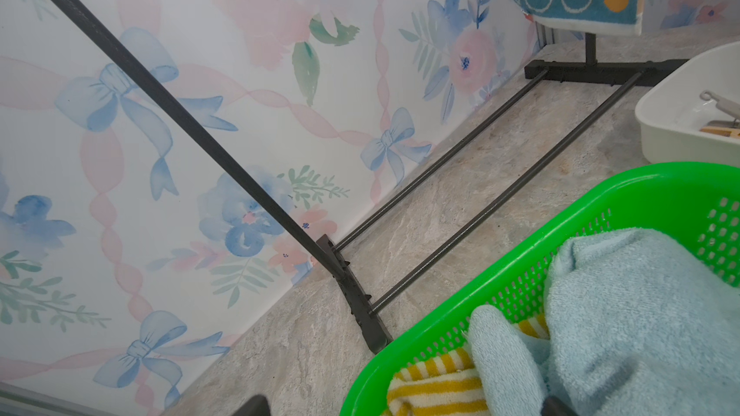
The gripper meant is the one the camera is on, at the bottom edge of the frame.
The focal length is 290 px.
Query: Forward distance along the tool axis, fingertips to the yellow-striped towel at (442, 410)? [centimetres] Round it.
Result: 9 centimeters
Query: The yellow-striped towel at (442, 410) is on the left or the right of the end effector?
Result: right
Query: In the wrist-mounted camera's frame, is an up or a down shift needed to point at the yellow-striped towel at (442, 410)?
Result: down
